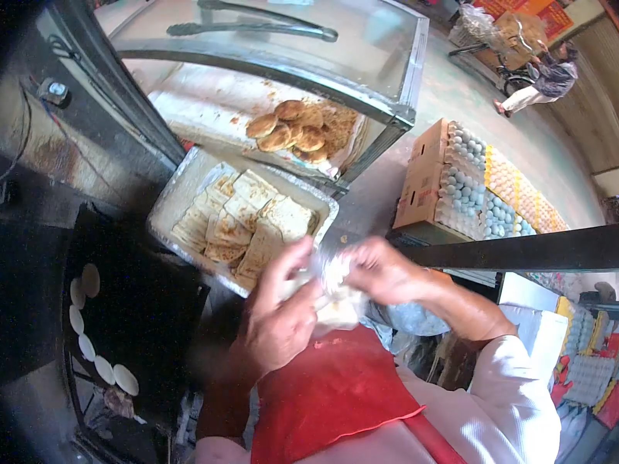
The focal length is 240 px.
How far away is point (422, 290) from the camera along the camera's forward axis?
0.839 feet

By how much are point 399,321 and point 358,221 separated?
0.762 metres

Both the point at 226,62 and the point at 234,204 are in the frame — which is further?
the point at 234,204

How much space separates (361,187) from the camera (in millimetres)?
1500

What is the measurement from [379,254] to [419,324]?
72.9 centimetres

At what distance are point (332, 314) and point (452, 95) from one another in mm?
2448

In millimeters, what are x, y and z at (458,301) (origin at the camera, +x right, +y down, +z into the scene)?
(200, 94, 264)

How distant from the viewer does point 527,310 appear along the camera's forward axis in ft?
1.571

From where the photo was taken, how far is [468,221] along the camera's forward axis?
913mm

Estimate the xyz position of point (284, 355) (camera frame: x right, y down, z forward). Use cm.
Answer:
(-2.9, 13.2, 23.0)

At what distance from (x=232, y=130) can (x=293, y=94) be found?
24.8 cm

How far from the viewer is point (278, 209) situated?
90.3 centimetres

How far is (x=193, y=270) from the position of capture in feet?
2.265

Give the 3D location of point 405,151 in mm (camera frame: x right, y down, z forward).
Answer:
(665, -571, 1513)

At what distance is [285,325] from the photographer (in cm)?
21.7

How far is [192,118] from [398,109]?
631 mm

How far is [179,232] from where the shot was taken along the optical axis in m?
0.814

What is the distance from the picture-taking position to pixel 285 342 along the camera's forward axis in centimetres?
22.3

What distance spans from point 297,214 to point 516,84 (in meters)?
2.866
